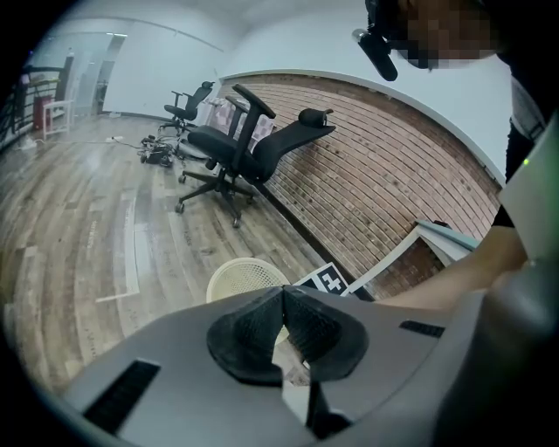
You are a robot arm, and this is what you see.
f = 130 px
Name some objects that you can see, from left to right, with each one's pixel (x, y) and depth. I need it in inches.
black office chair: [234, 157], 24.1 in
beige plastic basket: [240, 275], 16.8 in
black and white marker board: [327, 278], 8.3 in

